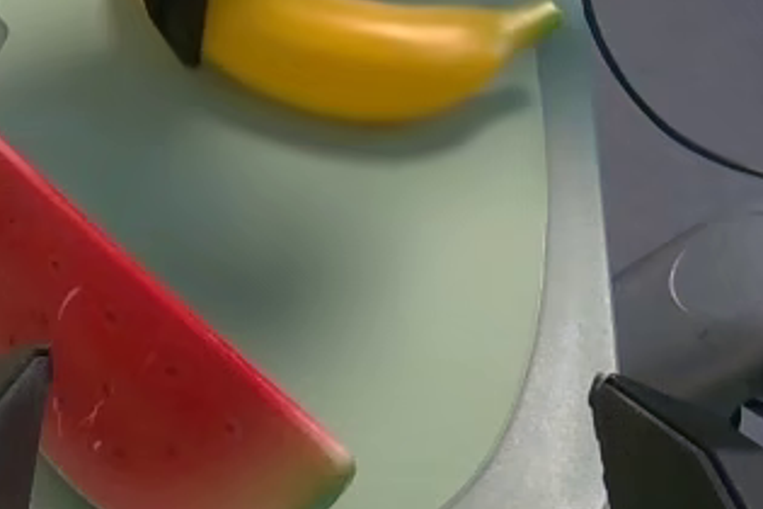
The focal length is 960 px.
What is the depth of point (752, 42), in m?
1.491
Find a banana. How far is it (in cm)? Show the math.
Location: (347, 59)
Endpoints: (205, 12), (498, 71)
Apparent span = sqrt((498 - 205)^2 + (71 - 12)^2) = 299 px
True span ≈ 9.2 cm
Distance = focal length * true span / apparent span = 960 * 9.2 / 299 = 29.5 cm
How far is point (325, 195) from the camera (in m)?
0.272
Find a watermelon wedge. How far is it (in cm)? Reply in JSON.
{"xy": [163, 425], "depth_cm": 17.4}
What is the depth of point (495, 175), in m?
0.275
